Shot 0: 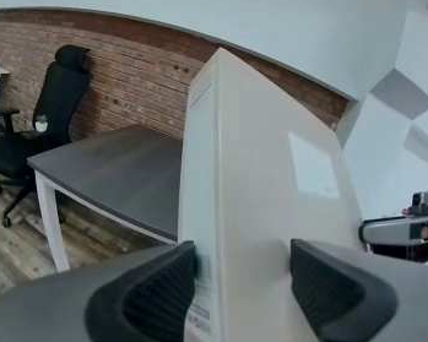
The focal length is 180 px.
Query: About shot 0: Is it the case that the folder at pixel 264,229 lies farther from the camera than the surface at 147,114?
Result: no
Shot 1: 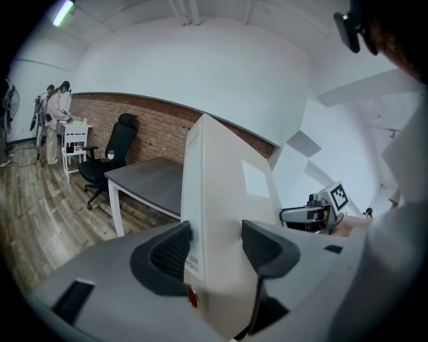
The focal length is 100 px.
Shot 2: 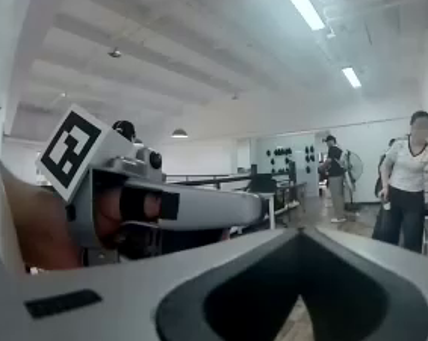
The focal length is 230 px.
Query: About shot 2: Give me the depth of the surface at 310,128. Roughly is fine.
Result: 199 inches
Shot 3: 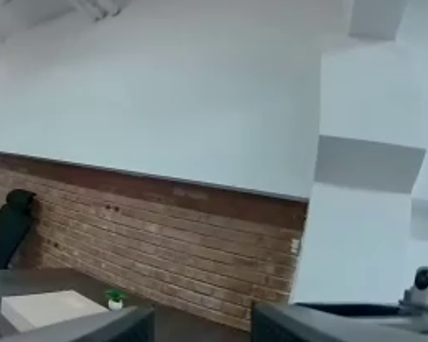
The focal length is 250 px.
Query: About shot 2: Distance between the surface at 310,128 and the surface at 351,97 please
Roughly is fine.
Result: 51 inches
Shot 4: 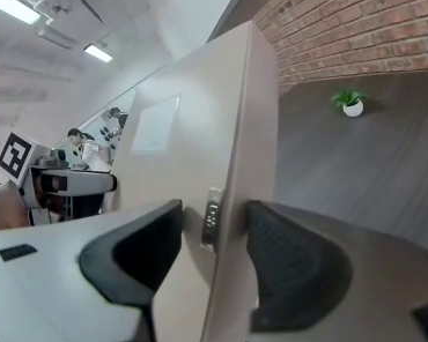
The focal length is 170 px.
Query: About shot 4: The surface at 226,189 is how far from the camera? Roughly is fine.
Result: 4 inches
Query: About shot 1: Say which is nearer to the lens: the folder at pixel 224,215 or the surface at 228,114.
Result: the folder at pixel 224,215
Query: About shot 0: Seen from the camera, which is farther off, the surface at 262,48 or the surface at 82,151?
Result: the surface at 262,48
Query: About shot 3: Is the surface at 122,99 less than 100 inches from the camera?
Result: yes
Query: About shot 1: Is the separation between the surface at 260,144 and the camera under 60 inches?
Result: yes
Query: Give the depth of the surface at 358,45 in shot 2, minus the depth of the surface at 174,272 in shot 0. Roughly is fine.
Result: 90 inches
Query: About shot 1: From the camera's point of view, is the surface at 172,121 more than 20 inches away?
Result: yes
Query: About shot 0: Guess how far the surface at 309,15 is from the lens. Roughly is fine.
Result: 29 inches
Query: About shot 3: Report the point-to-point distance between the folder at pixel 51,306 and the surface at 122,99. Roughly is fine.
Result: 49 inches
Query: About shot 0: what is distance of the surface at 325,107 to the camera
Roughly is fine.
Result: 40 inches
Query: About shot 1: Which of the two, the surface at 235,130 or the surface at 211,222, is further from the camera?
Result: the surface at 235,130
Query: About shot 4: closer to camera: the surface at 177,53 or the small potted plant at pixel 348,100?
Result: the small potted plant at pixel 348,100
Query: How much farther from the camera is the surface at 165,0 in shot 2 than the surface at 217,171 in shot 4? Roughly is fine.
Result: 101 inches
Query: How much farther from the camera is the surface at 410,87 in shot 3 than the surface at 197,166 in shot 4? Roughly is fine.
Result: 28 inches
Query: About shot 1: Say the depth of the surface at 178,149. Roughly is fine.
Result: 48 inches
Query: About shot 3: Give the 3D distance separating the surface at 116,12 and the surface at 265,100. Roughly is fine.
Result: 65 inches
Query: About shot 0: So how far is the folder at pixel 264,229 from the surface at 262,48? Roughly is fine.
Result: 41 inches
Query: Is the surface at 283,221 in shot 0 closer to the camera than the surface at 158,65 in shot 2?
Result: yes
